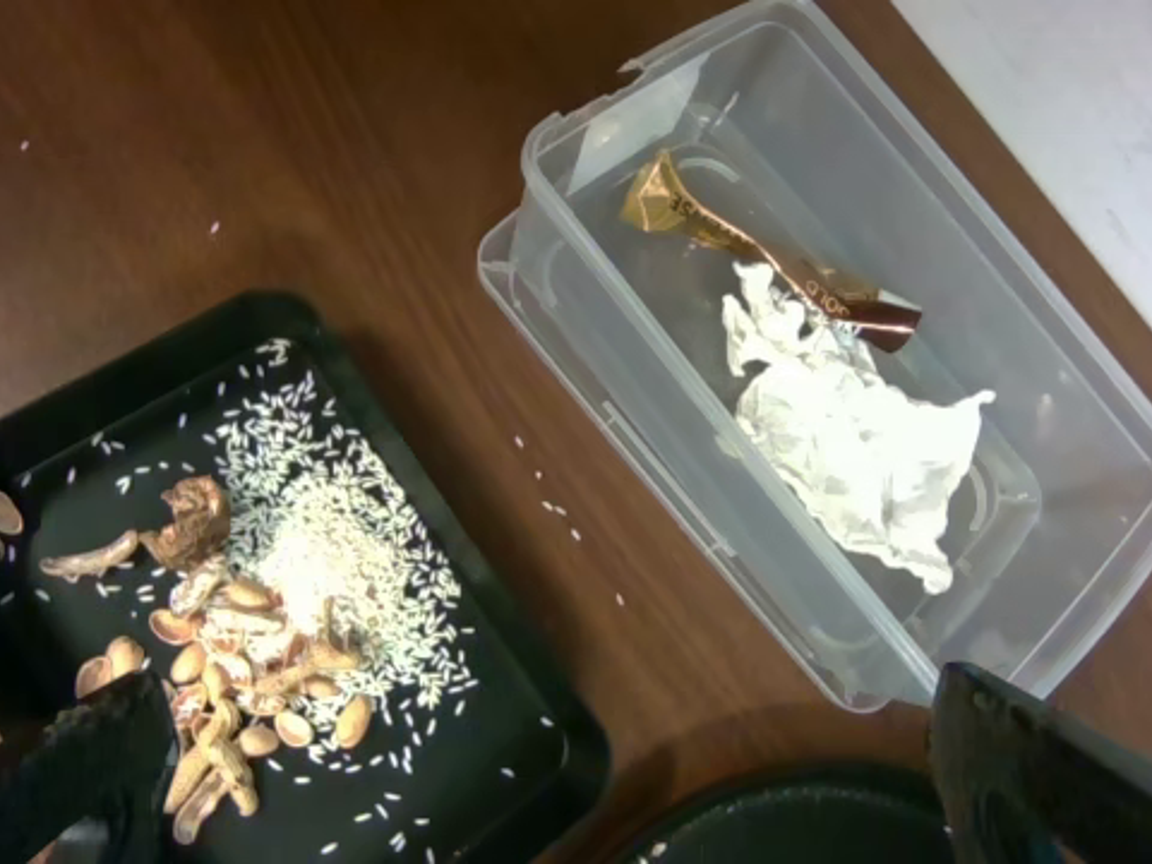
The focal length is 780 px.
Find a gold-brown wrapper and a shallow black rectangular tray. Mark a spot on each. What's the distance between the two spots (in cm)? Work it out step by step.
Gold-brown wrapper: at (661, 207), depth ≈ 42.5 cm
Shallow black rectangular tray: at (20, 644), depth ≈ 32.6 cm
Offset across the image ≈ 35.4 cm
Depth offset = 42.5 - 32.6 = 9.9 cm
Total distance = sqrt(offset across the image^2 + depth offset^2) = sqrt(35.4^2 + 9.9^2) = 36.8 cm
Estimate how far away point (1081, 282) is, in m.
0.52
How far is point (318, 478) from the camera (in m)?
0.37
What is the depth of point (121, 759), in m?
0.08
